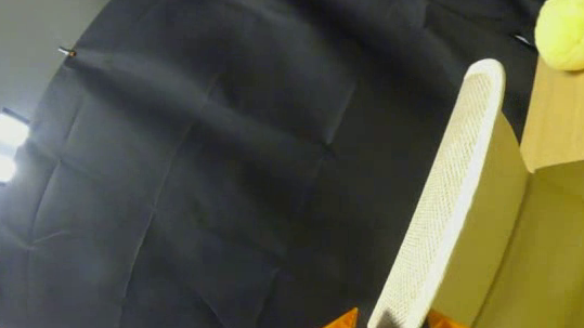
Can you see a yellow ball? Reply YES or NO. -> YES
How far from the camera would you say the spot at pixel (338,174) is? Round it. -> around 37 inches
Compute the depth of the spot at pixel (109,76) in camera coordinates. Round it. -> around 39 inches
